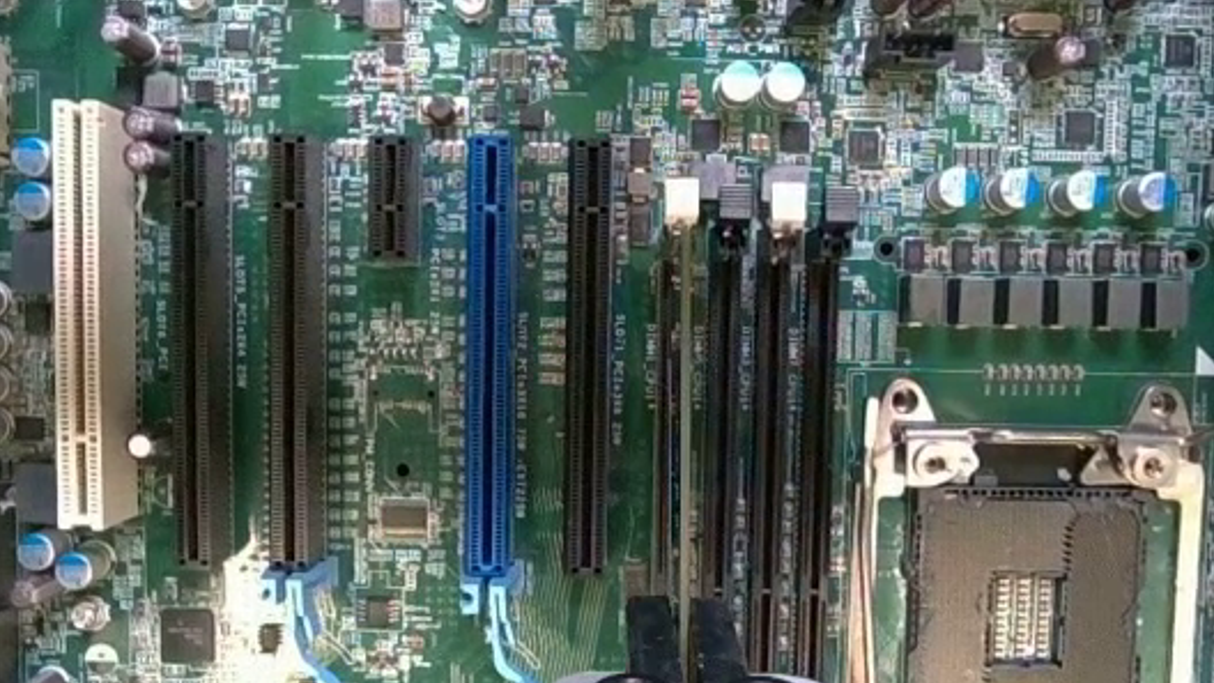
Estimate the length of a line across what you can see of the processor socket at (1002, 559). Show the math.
Physical size ≈ 7.8 cm
Edge pixels: (854, 551), (1203, 572)
Apparent size = √((1203 - 854)² + (572 - 551)²) = 350 px
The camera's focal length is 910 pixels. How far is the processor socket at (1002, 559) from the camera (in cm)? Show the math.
Distance = focal length · physical size / apparent size = 910 · 7.8 / 350 = 20.3 cm
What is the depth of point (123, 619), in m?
0.195
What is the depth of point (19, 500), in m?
0.188
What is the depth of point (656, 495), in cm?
19.2
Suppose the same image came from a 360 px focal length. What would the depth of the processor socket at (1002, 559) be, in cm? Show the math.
Distance = focal length · physical size / apparent size = 360 · 7.8 / 350 = 8.0 cm
